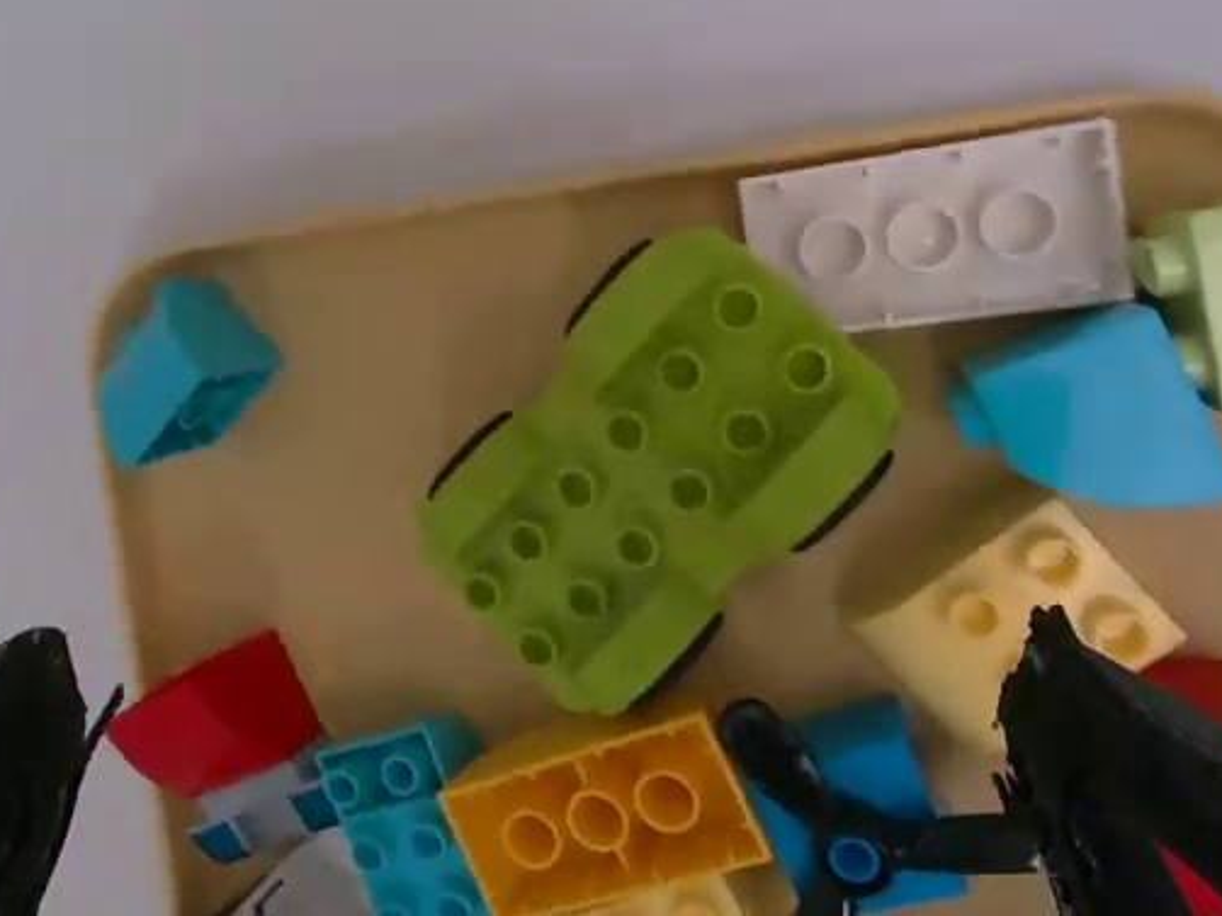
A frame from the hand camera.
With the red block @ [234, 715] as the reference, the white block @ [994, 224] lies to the right in the picture.
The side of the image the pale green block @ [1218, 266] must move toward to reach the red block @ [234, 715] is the left.
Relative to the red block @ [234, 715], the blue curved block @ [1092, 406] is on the right in the image.
